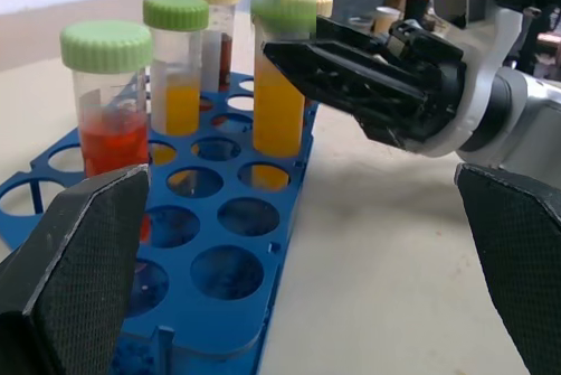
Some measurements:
For a two-finger grasp, how wide is the green cap at (104, 47)? The span of the green cap at (104, 47) from edge to edge is 3.3 cm.
Tell me the distance from the camera to the green cap at (104, 47). The image puts the green cap at (104, 47) at a depth of 15.9 cm.
